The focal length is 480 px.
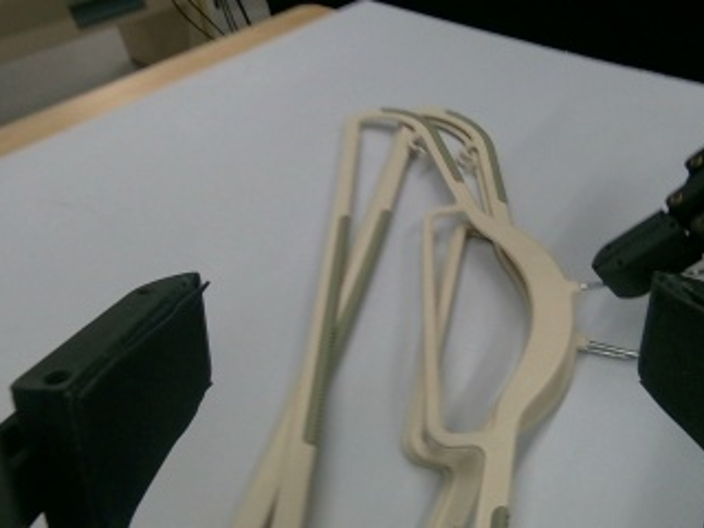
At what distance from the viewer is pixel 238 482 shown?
20.2 cm

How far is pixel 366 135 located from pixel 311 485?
273 millimetres

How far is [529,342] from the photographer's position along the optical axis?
0.233 metres

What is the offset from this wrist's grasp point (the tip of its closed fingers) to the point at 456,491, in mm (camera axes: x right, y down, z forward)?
(27, 85, 78)

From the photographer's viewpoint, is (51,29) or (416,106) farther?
(51,29)

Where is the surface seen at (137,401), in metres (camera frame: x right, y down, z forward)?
(-0.032, 0.020, 0.072)

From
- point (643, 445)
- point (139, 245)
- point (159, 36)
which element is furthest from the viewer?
point (159, 36)

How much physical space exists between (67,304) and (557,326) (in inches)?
10.58

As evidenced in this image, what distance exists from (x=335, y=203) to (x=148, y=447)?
0.261 m

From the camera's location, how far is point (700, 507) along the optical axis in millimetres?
183

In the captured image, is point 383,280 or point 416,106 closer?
point 383,280

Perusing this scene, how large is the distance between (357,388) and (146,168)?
9.76 inches

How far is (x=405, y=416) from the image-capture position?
217mm

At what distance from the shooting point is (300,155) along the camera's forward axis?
0.370m

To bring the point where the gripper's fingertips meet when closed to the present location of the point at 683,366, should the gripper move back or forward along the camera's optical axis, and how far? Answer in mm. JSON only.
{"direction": "back", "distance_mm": 36}

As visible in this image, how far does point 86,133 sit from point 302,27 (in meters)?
0.271

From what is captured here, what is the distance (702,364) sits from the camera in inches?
2.87

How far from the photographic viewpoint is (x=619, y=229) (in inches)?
11.55

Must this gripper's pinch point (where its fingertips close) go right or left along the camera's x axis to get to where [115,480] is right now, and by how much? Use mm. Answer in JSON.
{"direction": "left", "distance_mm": 48}

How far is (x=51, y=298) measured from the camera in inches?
11.05

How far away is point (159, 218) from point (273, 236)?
0.270 ft

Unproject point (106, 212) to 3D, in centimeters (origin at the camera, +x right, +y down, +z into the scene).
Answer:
(-16.7, -3.5, 33.4)

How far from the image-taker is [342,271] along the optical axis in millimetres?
282

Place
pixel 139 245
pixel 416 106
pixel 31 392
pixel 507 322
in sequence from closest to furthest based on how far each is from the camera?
pixel 31 392 < pixel 507 322 < pixel 139 245 < pixel 416 106

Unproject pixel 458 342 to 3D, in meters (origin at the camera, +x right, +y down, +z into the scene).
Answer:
(0.055, 0.040, 0.244)

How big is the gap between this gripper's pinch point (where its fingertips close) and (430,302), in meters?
0.151

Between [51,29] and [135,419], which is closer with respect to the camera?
[135,419]
